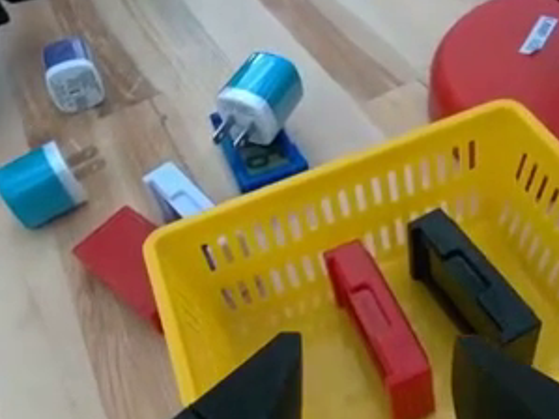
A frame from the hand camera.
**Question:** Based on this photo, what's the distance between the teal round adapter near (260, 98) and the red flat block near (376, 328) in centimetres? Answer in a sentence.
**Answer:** The actual distance between the teal round adapter and the red flat block near (376, 328) is close to 13.6 centimetres.

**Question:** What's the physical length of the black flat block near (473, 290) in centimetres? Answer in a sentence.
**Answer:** The true length of the black flat block near (473, 290), not its pixel size, is 6.5 centimetres.

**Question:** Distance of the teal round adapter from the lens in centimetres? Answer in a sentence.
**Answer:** Seen from the camera, the teal round adapter lies at a depth of 28.8 centimetres.

